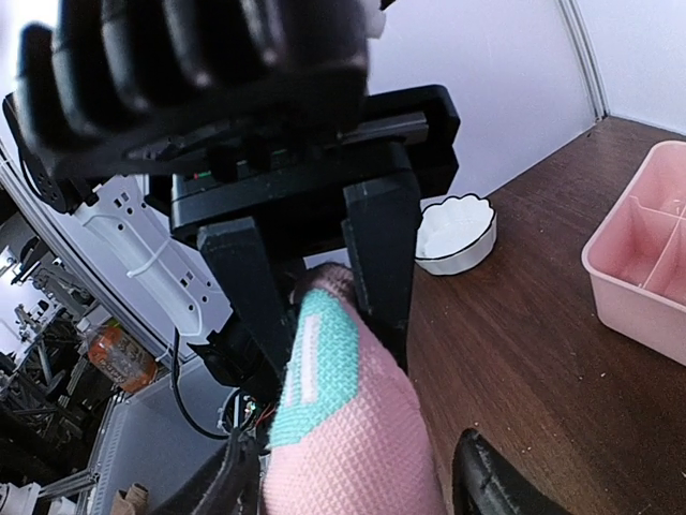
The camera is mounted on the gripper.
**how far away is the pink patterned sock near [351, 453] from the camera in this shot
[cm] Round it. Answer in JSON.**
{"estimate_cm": 7}

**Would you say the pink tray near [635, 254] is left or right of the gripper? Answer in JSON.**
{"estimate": "right"}

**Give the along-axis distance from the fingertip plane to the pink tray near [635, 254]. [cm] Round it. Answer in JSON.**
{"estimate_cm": 23}

